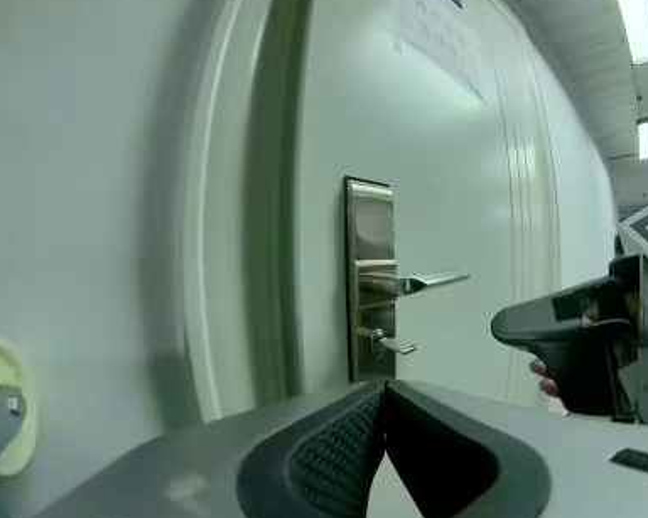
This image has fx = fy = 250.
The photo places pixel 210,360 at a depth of 25.1 cm.
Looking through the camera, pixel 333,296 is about 28.3 cm away.
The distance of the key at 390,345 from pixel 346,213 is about 17.3 cm.
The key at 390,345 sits 30.6 cm from the camera.
